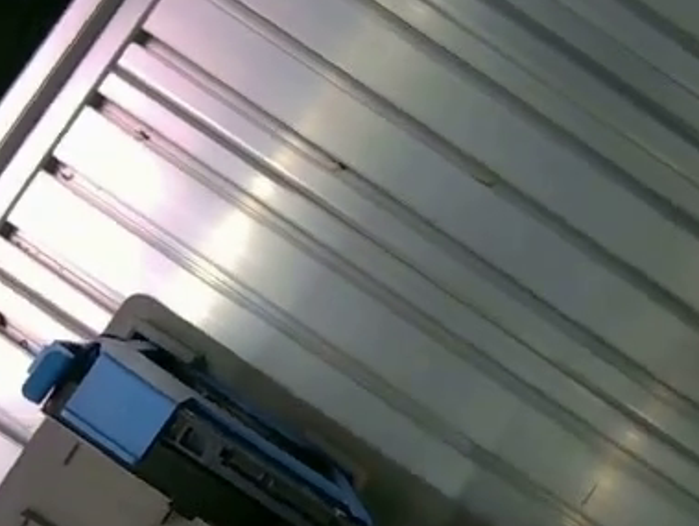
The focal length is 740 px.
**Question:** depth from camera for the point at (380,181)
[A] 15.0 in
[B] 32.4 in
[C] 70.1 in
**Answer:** A

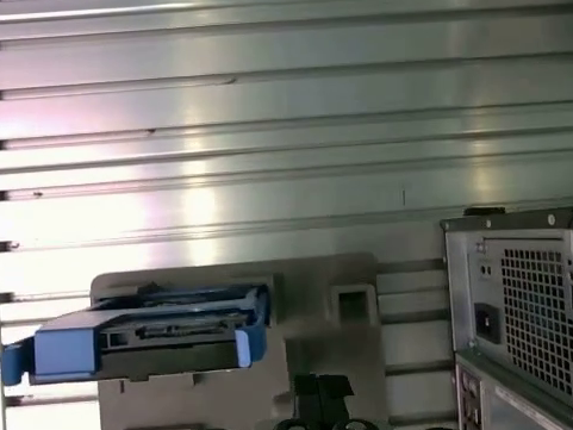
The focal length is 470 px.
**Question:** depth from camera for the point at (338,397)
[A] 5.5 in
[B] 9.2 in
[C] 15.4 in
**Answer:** A

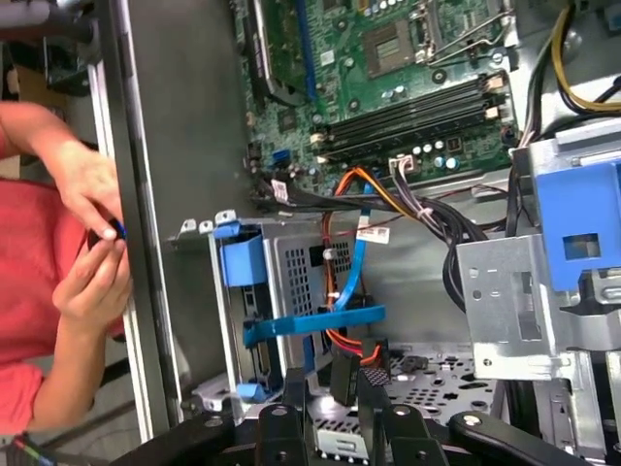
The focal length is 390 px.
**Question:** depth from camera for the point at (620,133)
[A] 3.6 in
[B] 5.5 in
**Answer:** B

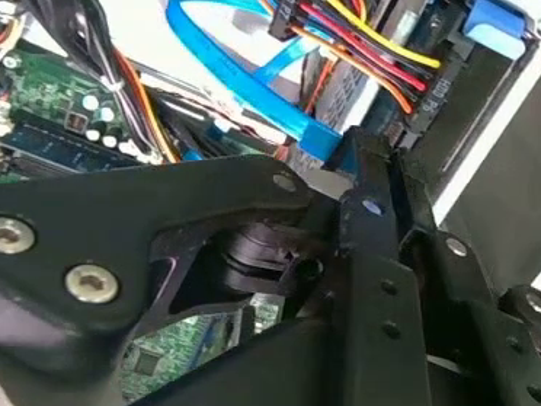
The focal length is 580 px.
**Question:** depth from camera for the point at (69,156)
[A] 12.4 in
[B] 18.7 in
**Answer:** A

